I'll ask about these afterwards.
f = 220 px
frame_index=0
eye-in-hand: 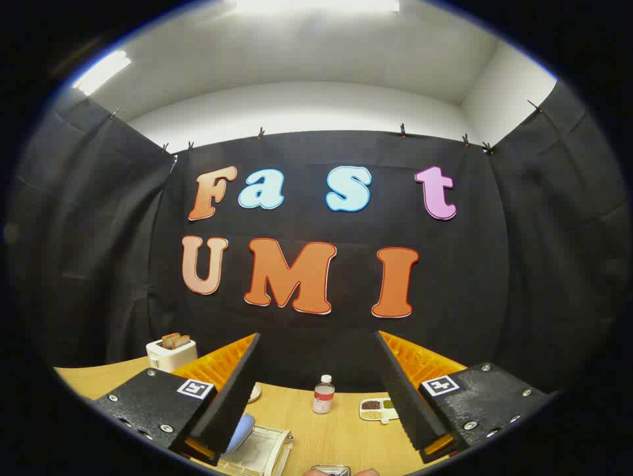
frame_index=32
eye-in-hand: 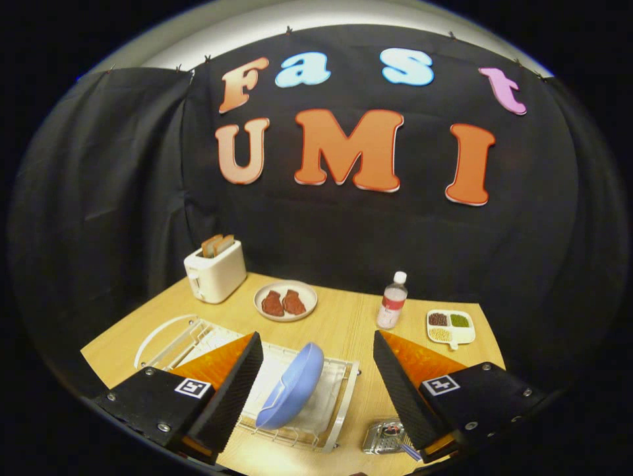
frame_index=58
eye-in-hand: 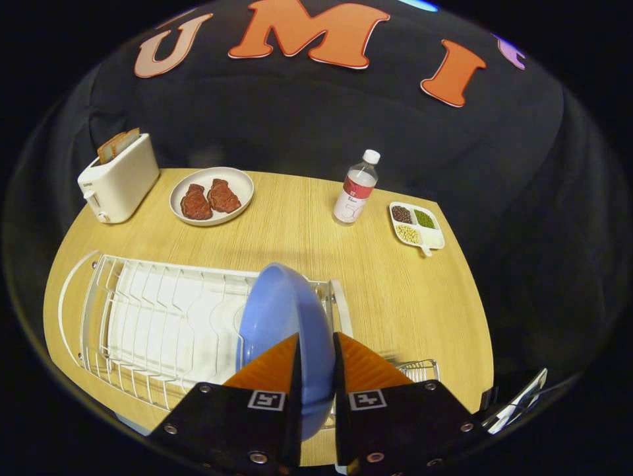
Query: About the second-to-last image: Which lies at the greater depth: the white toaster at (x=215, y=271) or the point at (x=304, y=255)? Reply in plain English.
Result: The point at (x=304, y=255) lies farther out.
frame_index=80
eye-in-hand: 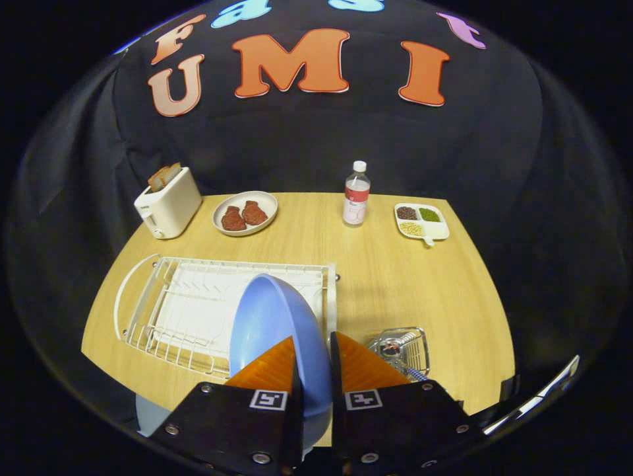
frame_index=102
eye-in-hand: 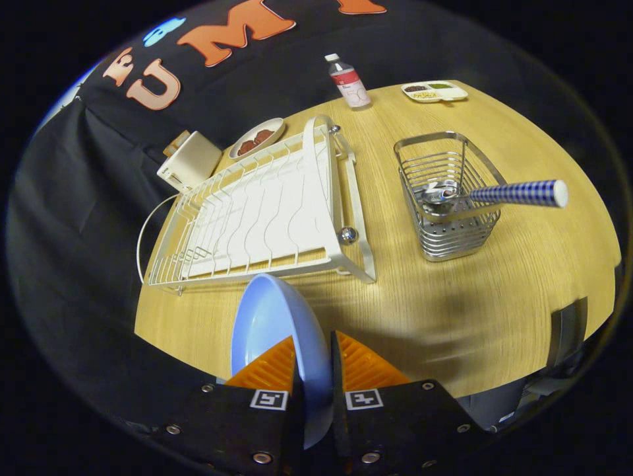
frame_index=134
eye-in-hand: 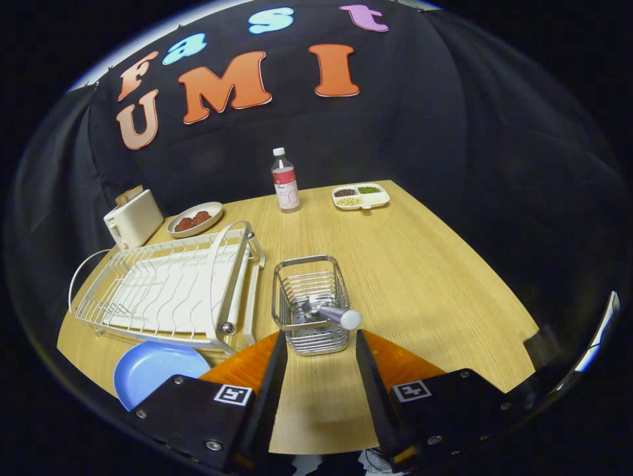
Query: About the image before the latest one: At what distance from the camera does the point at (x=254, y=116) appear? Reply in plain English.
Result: The camera is 63.5 centimetres from the point at (x=254, y=116).
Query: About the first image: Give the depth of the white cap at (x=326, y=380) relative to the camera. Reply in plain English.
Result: It's about 45.3 centimetres away.
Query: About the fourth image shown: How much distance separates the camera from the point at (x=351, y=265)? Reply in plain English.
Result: It's 47.0 centimetres away.
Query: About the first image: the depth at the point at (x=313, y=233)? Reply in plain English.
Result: The depth is 79.1 centimetres.
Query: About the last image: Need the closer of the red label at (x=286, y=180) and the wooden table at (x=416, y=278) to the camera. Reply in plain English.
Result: The closer one is the wooden table.
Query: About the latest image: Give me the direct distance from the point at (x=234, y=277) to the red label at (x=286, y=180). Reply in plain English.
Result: Close to 33.0 centimetres.
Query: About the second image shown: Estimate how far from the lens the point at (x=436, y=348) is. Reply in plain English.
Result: It's 40.1 centimetres away.
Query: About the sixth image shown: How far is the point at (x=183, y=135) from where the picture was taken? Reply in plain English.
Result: The camera is 59.0 centimetres from the point at (x=183, y=135).
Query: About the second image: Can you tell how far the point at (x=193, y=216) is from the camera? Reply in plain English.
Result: Close to 92.6 centimetres.
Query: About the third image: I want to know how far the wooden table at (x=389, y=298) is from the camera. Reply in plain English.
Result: Around 37.3 centimetres.
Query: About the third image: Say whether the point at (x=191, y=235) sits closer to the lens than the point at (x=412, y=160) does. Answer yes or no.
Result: Yes.
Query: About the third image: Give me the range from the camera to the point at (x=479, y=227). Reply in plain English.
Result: 67.7 centimetres or so.
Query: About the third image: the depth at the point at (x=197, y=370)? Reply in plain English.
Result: I'd estimate 22.1 centimetres.
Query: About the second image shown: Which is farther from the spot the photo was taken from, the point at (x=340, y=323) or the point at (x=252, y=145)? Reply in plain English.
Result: I'd go with the point at (x=252, y=145).
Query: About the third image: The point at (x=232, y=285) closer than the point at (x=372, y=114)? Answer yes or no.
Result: Yes.
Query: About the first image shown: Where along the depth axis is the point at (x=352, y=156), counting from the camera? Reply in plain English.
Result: Estimated at 87.1 centimetres.
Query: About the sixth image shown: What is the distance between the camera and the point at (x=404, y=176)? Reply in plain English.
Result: Roughly 71.0 centimetres.
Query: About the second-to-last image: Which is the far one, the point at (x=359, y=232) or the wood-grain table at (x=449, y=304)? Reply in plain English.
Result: That's the point at (x=359, y=232).
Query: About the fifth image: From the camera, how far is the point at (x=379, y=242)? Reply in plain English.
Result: Approximately 24.8 centimetres.
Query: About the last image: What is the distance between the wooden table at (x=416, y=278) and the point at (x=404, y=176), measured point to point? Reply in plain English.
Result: It's about 54.5 centimetres.
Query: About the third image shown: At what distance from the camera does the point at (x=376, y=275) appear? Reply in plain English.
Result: 40.0 centimetres from the camera.
